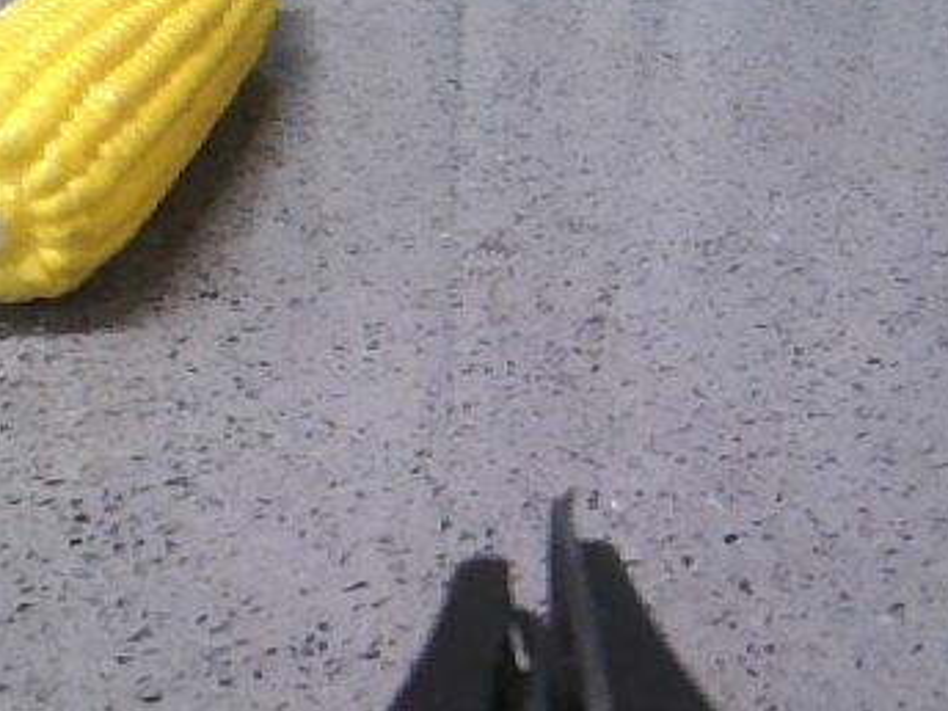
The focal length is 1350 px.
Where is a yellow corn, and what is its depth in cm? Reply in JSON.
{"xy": [23, 152], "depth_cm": 25.4}
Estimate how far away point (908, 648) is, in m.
0.210
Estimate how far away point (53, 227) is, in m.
0.256
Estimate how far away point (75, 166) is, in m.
0.260
